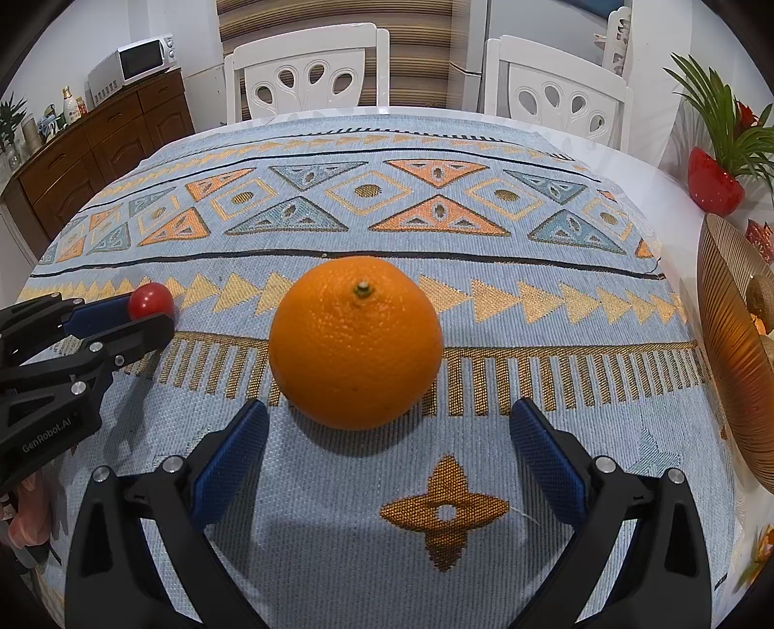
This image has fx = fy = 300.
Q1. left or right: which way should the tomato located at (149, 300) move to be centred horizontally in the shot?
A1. right

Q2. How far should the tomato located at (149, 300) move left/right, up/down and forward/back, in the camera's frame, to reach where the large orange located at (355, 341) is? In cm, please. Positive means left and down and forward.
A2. -11.4, +1.5, -4.2

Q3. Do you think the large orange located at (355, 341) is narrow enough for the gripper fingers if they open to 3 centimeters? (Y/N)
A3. N.

